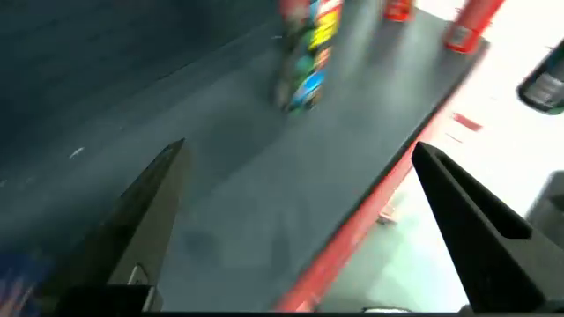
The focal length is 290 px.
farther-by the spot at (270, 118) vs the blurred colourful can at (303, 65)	7.2 centimeters
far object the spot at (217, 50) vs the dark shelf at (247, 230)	The spot at (217, 50)
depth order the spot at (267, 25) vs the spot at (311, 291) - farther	The spot at (267, 25)
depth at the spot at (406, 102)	46.5 centimeters
